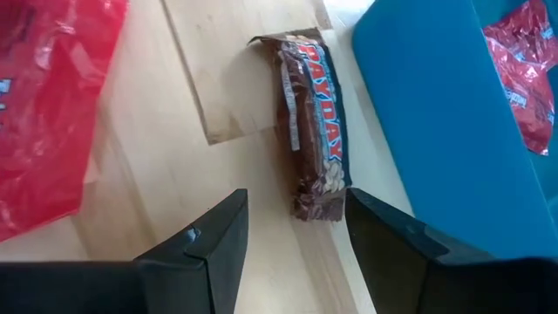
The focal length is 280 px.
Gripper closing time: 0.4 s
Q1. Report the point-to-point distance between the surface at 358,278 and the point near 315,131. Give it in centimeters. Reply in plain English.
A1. I'd say 8.0 cm.

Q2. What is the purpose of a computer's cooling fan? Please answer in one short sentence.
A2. It moves air through the computer to carry heat away from its components.

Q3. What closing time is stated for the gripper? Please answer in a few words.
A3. 0.4 s

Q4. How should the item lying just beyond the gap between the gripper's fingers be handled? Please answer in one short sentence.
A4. It should be grasped gently across its narrow sides so that its contents are not crushed.

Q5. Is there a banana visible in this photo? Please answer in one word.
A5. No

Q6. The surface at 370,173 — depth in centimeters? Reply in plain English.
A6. The surface at 370,173 sits about 15.7 cm away.

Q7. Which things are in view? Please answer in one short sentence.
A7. A brown wrapped bar, red packaging, a blue container with a red wrapper inside, a light wooden surface and two black gripper fingers are in view.

